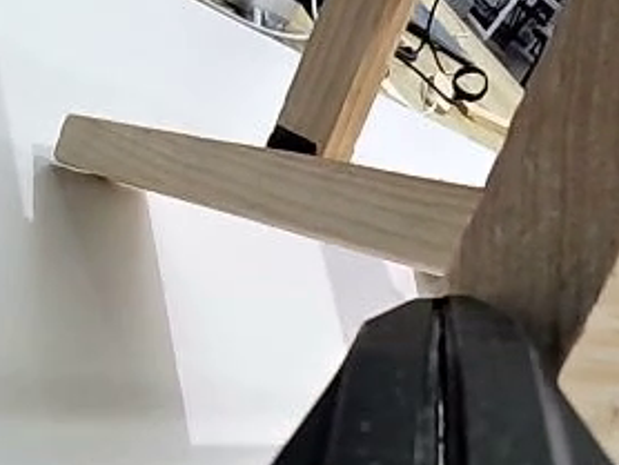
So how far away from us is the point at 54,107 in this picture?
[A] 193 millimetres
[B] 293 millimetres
[B] 293 millimetres
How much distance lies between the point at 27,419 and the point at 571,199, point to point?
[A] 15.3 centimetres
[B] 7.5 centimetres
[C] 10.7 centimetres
[A] 15.3 centimetres
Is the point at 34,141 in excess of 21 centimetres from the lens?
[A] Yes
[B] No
[A] Yes
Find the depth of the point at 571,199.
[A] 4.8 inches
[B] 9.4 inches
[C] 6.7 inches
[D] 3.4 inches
[D] 3.4 inches
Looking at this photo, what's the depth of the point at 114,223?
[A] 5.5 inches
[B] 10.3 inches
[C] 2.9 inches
[B] 10.3 inches
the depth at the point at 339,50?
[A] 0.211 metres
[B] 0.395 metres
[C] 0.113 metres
[A] 0.211 metres
